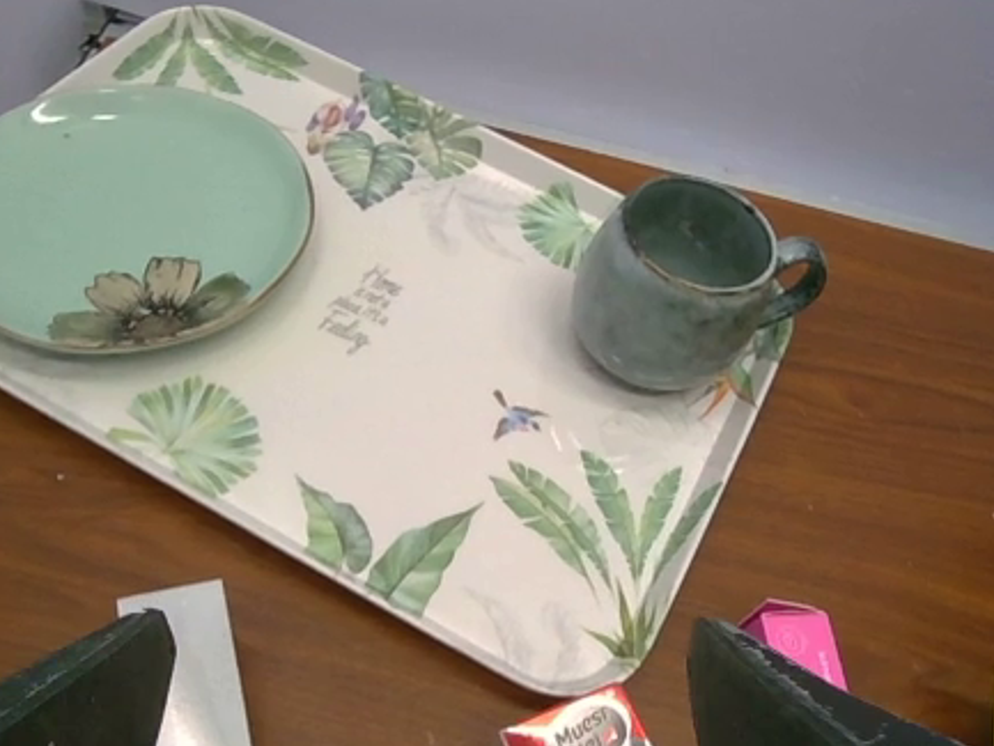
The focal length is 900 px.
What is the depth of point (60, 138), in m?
0.50
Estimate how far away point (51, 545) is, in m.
0.40
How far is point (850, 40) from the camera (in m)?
0.53
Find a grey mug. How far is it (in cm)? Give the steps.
Pixel: (678, 288)
Edge pixels: (629, 382), (748, 203)
Size in pixels = sqrt((748 - 629)^2 + (382 - 203)^2) = 215 px
True size: about 10.7 cm
Depth = focal length * true size / size in pixels = 900 * 10.7 / 215 = 44.8 cm
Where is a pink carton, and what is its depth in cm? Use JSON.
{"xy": [795, 627], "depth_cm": 39.6}
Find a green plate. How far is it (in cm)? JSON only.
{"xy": [111, 219], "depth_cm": 48.1}
